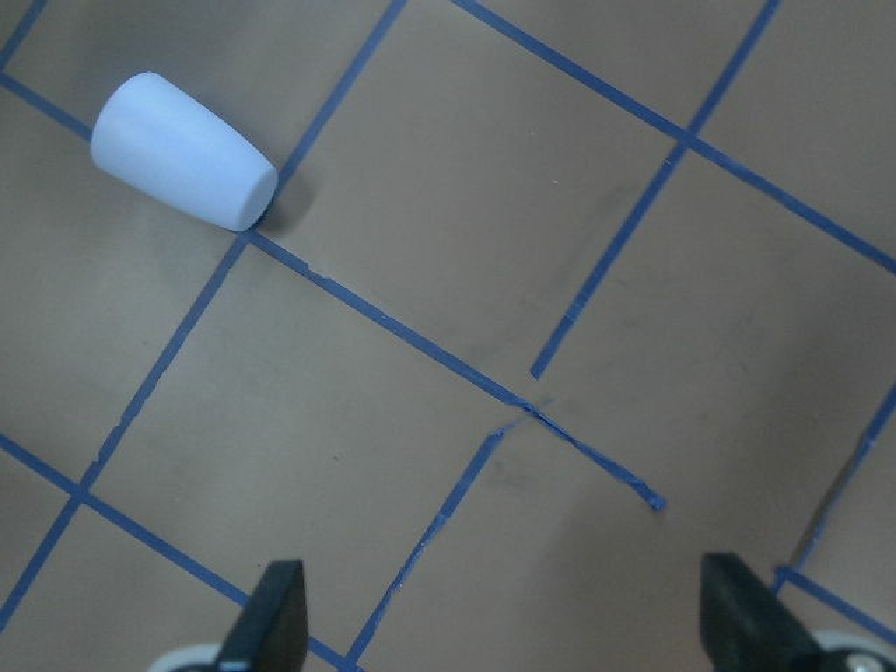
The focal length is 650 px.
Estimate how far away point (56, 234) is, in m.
0.505
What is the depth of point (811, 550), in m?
0.487
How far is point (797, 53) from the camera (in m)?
0.491
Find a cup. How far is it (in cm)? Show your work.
Position in the image: (157, 139)
Edge pixels: (157, 198), (213, 114)
Apparent size = sqrt((213 - 157)^2 + (198 - 114)^2) = 101 px
True size ≈ 7.0 cm
Distance = focal length * true size / apparent size = 650 * 7.0 / 101 = 45.0 cm
